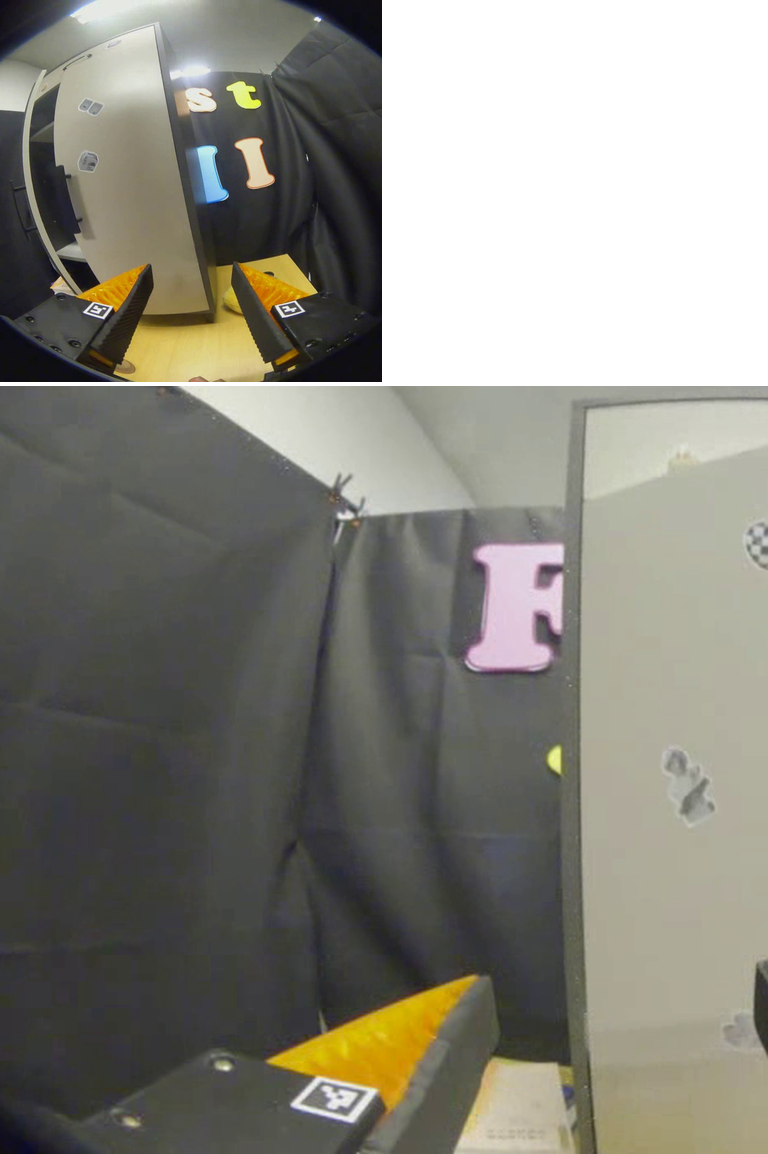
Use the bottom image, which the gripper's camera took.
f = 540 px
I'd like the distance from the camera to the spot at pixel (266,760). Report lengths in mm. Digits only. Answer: 1011
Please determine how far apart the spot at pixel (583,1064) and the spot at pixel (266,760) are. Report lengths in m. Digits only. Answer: 0.792
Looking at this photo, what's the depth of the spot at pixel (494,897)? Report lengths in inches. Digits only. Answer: 36.5
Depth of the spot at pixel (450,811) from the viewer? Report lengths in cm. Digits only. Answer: 97.5
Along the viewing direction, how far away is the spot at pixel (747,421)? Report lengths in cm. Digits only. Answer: 34.5
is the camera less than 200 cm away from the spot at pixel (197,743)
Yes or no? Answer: Yes
